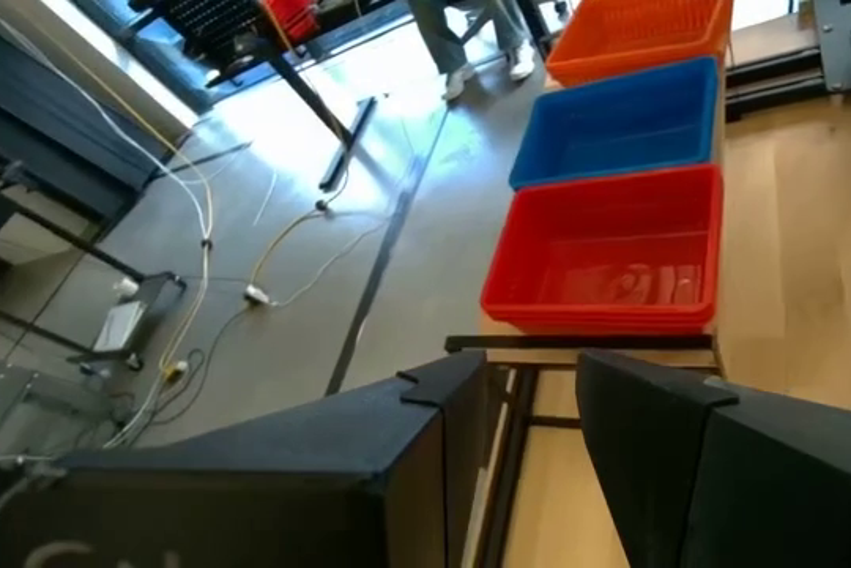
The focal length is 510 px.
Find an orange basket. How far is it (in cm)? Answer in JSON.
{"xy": [626, 37], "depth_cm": 55.1}
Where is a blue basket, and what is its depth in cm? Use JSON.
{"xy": [623, 125], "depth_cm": 48.1}
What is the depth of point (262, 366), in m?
2.236
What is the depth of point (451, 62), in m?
2.955
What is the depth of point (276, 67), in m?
2.478
